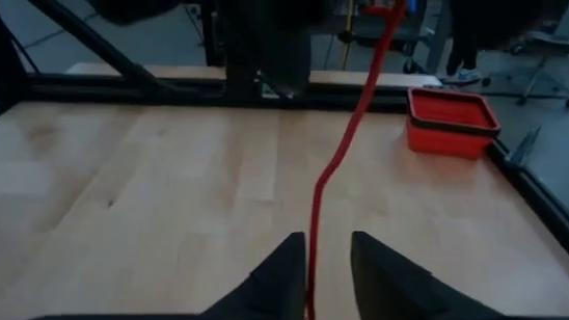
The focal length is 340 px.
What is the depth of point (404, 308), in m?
0.06
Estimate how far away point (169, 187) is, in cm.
38.4
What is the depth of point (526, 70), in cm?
288.5
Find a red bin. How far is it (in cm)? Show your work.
Pixel: (454, 128)
Edge pixels: (407, 117), (499, 130)
Apparent size = sqrt((499 - 407)^2 + (130 - 117)^2) = 93 px
Real size: about 11.5 cm
Distance from the camera = focal length * real size / apparent size = 340 * 11.5 / 93 = 42.0 cm
